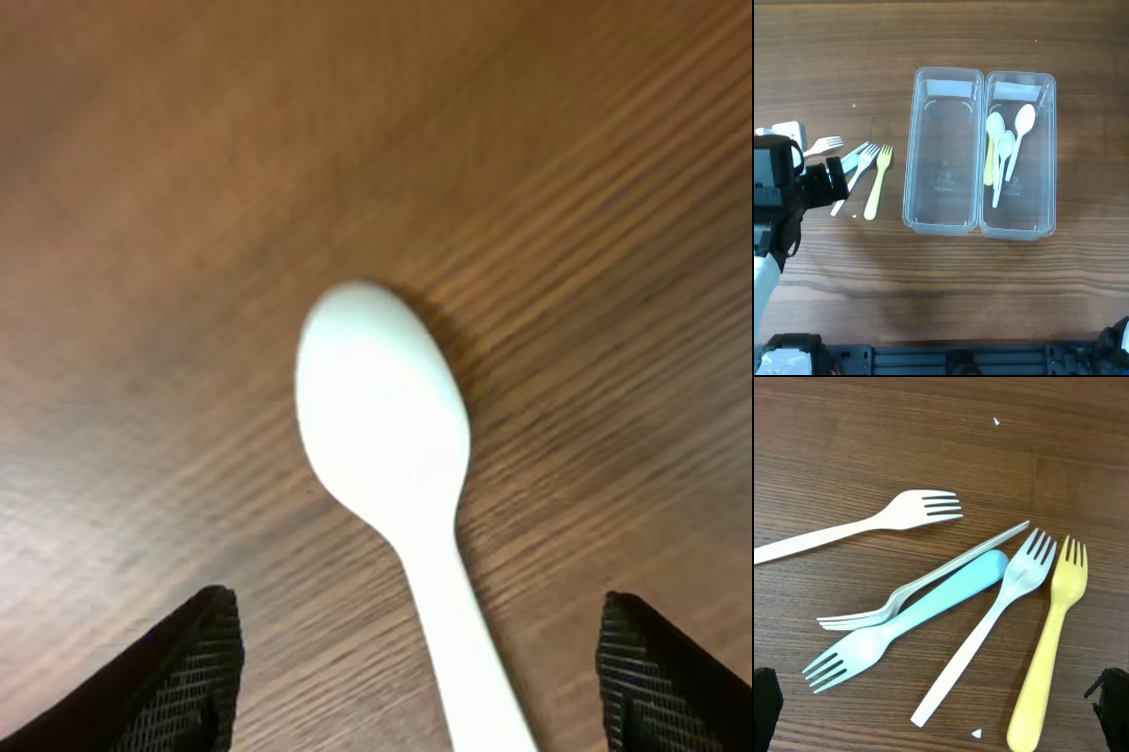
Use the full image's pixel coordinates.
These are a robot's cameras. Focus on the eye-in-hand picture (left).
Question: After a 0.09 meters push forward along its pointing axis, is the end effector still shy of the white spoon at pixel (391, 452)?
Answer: No.

